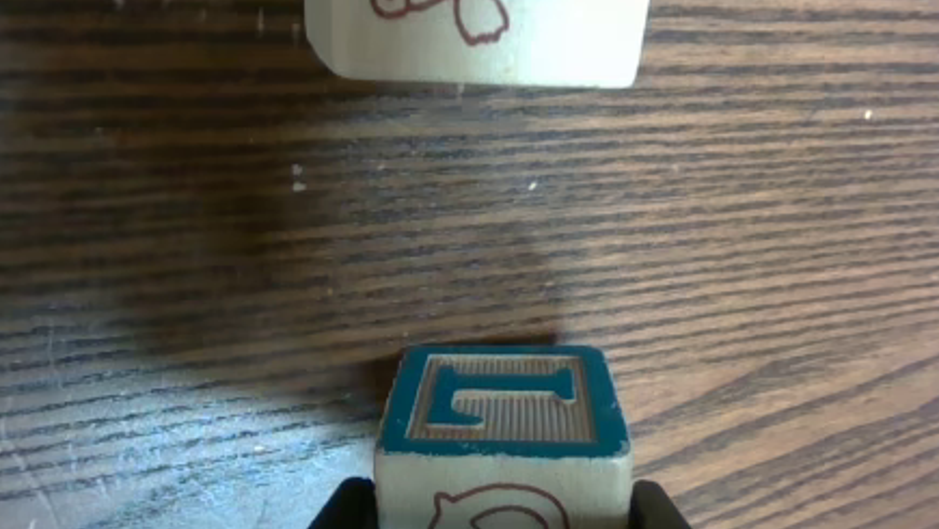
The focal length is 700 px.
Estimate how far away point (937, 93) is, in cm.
12.0
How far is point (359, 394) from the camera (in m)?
0.108
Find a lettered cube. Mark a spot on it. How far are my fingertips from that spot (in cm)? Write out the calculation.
Where the fingertips would meet: at (474, 524), depth ≈ 9.5 cm
Lettered cube: at (506, 448), depth ≈ 8.1 cm
Forward = object depth - fingertip depth = 8.1 - 9.5 = -1.4 cm
Right of the fingertips ≈ 0.4 cm
Down from the fingertips ≈ -1.4 cm
Distance = sqrt(forward^2 + right^2 + down^2) = sqrt((-1.4)^2 + 0.4^2 + (-1.4)^2) = 2.0 cm
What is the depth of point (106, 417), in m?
0.097
